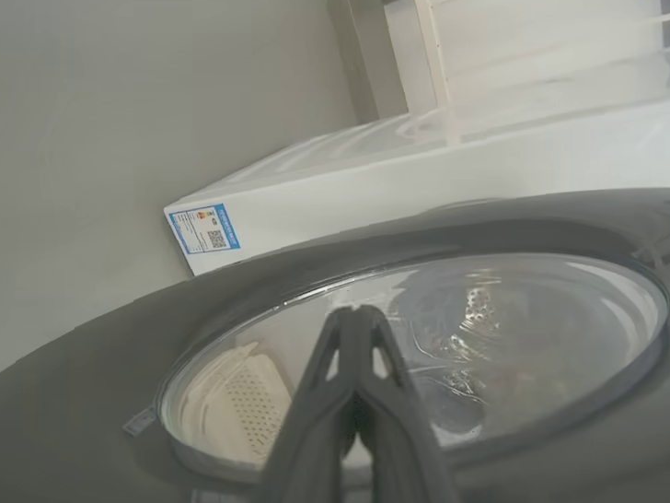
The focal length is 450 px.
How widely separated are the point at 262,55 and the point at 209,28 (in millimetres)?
158

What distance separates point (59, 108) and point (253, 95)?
0.404 meters

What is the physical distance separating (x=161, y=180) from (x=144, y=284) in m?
0.161

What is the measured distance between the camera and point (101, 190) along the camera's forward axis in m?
0.620

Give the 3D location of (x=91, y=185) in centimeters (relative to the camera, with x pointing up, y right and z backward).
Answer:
(8.7, -32.0, -60.7)

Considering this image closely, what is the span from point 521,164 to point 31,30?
59.6 centimetres

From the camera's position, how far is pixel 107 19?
0.636 meters

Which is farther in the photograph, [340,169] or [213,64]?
[213,64]

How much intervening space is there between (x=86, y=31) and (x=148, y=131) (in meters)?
0.151

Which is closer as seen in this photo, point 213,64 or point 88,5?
point 88,5

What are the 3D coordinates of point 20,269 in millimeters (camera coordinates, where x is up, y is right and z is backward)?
(-21, -356, -527)

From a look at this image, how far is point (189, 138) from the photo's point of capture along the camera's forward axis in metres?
0.753

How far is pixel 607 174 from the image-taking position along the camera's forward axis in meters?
0.396

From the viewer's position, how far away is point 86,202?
1.972 feet

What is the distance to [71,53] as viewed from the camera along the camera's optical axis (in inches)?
23.22

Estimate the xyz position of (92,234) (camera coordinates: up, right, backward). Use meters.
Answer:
(0.022, -0.316, -0.604)

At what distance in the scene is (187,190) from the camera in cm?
74.4

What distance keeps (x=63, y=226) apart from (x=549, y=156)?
56.8 centimetres

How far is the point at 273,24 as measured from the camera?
0.985 meters

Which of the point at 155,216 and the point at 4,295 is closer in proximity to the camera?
the point at 4,295

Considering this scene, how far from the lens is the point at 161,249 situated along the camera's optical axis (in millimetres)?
695
